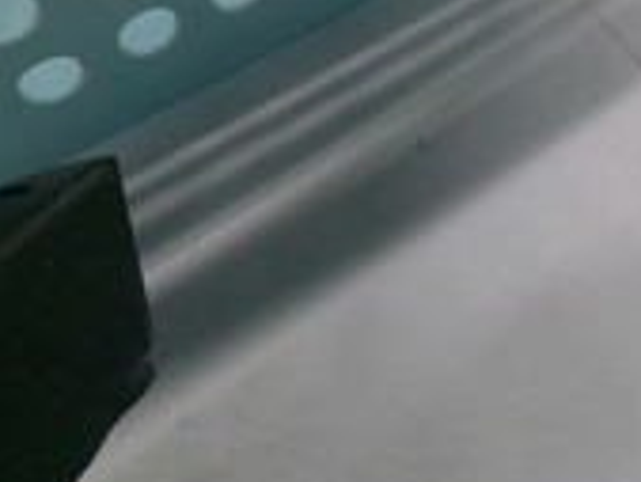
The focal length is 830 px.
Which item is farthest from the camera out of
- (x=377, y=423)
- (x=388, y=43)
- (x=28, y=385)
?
(x=388, y=43)

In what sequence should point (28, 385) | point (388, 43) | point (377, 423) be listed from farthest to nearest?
point (388, 43), point (377, 423), point (28, 385)

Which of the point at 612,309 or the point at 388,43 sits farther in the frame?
the point at 388,43

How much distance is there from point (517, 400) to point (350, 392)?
25 millimetres

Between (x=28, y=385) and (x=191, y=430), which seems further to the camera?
(x=191, y=430)

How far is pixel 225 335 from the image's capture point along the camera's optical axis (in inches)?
5.21

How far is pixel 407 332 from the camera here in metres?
0.13

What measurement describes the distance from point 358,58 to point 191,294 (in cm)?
5.0

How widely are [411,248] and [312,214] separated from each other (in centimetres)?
1.7

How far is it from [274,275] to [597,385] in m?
0.05

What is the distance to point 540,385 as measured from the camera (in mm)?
123

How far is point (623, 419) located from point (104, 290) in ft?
0.26

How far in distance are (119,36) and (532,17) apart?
0.07 meters

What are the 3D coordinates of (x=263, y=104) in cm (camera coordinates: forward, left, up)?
(14.7, 0.9, 2.3)

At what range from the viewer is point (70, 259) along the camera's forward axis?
80 millimetres

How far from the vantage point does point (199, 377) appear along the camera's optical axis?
0.13 m

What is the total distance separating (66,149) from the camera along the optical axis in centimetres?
14.3

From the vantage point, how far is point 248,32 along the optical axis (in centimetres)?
14.1

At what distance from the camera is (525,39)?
146mm

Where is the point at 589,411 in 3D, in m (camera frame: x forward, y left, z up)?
(0.120, -0.041, -0.026)

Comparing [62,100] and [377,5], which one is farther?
[377,5]

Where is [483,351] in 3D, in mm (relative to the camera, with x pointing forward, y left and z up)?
(126, -25, -17)

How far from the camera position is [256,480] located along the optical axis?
123mm
